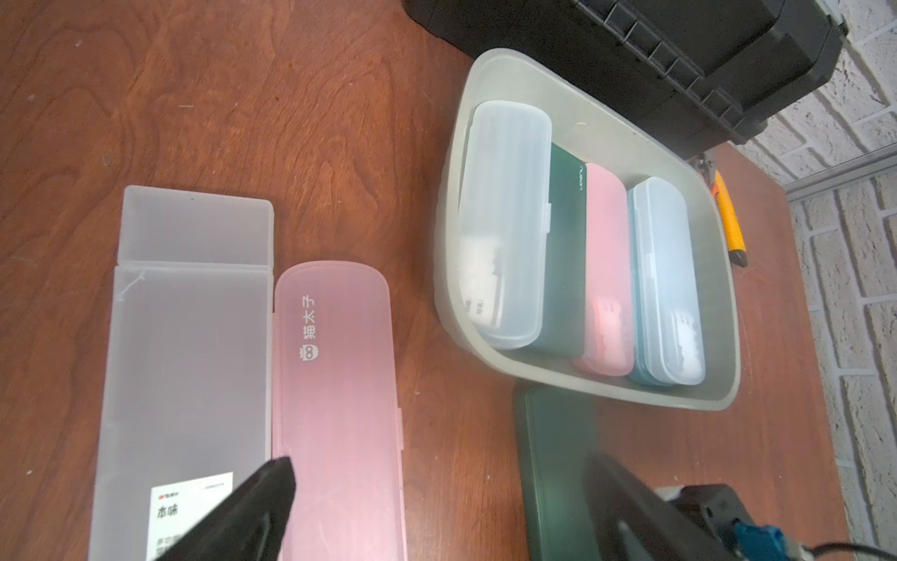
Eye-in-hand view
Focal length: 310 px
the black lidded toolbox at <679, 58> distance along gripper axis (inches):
11
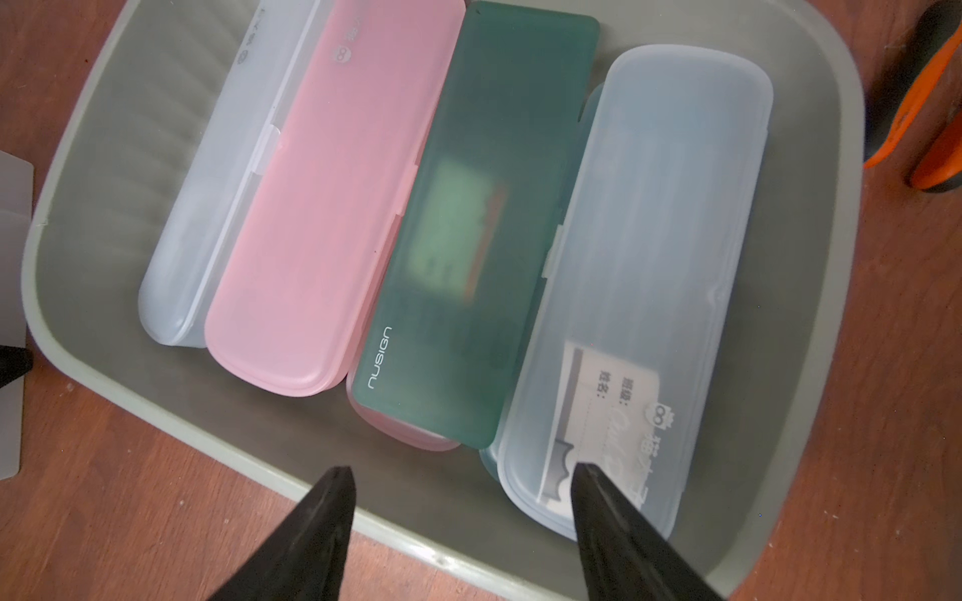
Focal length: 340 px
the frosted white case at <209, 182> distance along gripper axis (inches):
5
